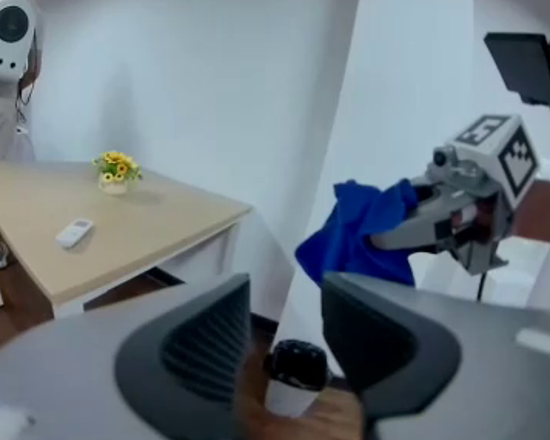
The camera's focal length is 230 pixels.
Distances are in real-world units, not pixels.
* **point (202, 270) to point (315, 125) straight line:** 1047 millimeters
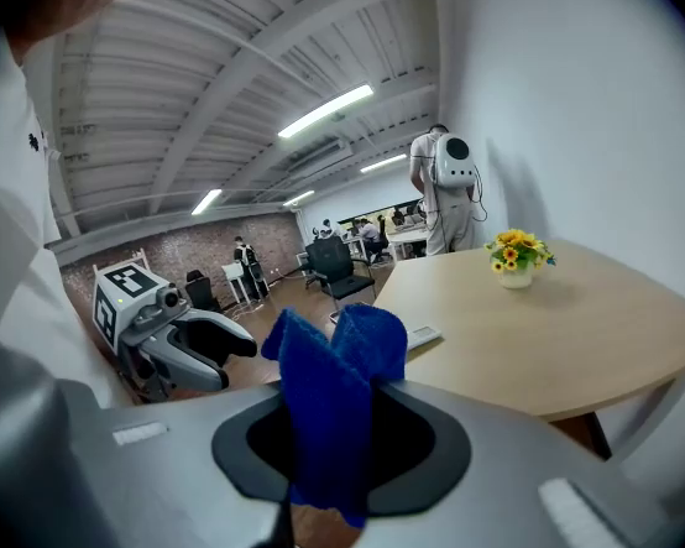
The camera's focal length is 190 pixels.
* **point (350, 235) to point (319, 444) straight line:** 4795 millimeters
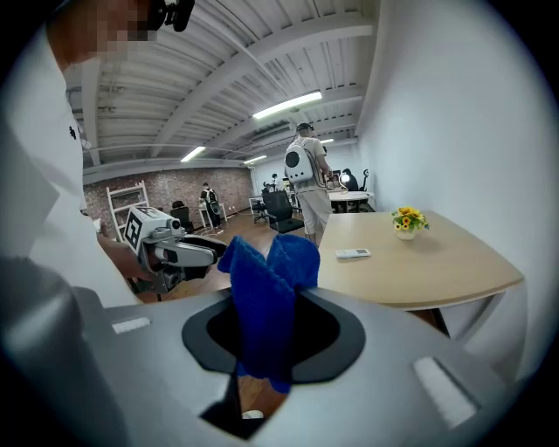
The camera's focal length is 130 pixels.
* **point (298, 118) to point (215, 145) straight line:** 2467 millimeters
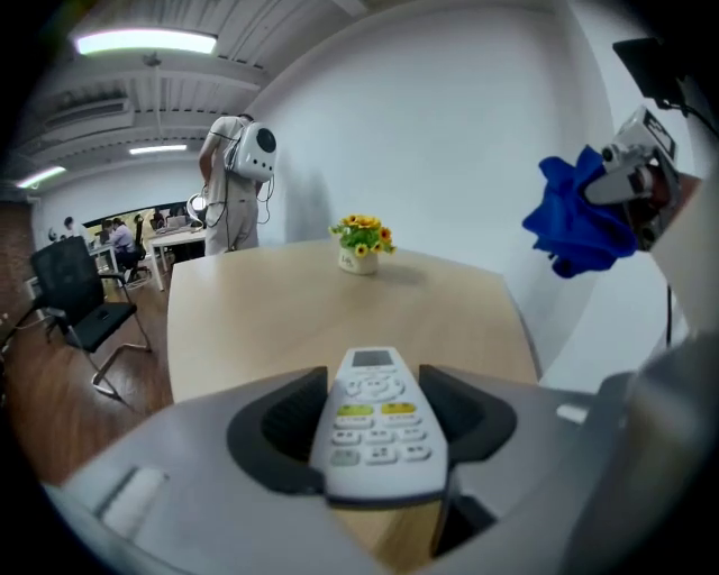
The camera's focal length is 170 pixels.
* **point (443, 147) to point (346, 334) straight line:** 952 millimeters
